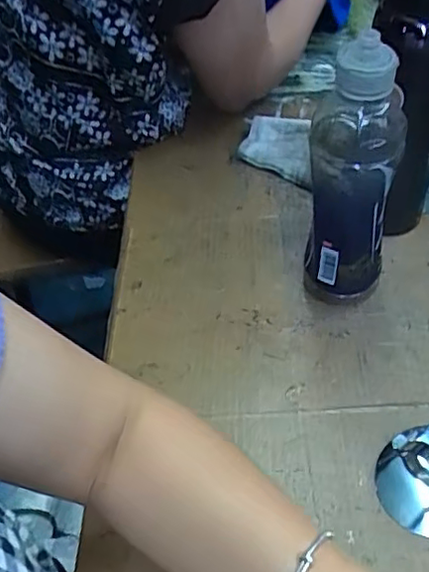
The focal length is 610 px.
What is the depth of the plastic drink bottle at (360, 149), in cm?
48.7
